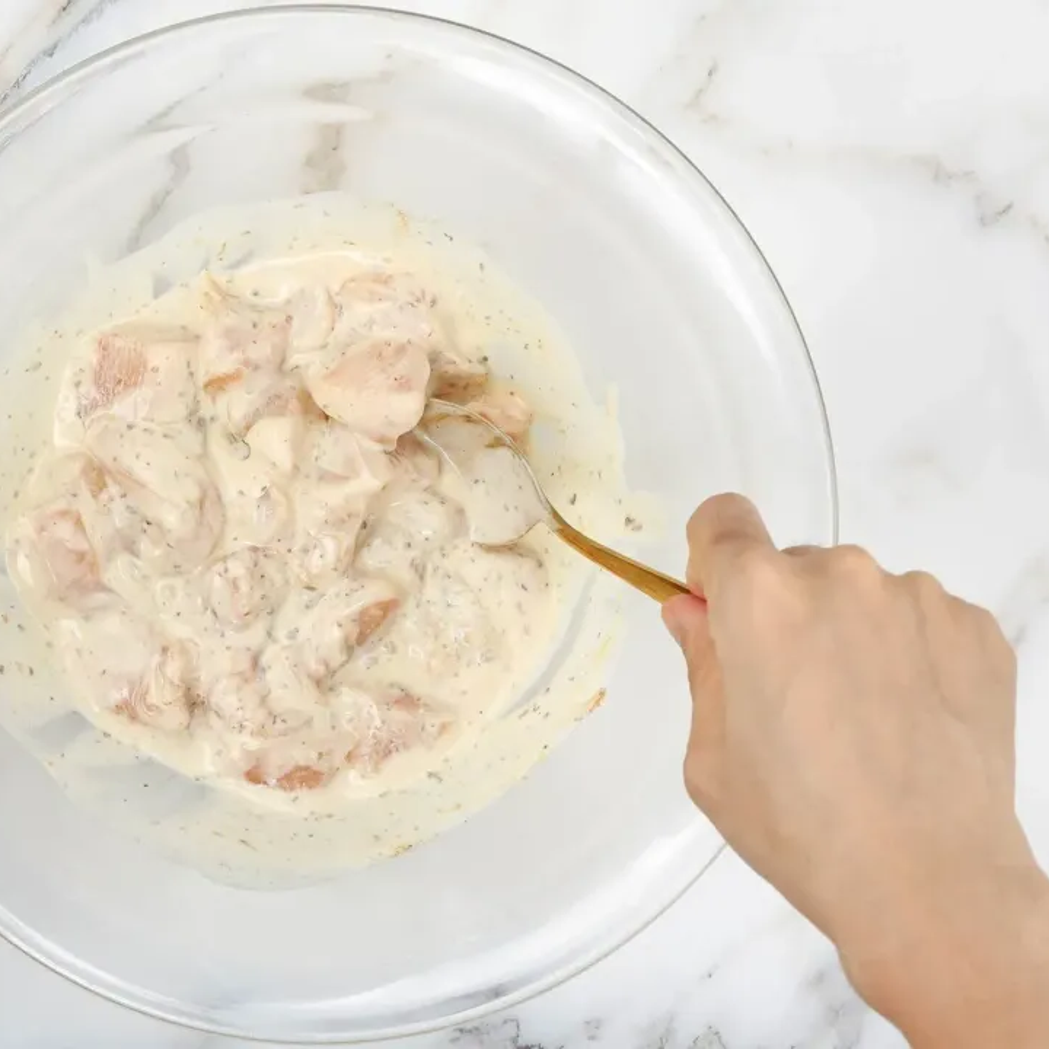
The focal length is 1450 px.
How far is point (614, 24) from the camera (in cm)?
45.4
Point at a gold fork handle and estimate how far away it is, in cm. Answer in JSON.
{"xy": [621, 563], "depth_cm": 39.9}
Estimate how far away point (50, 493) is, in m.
0.467
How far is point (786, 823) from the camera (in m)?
0.345
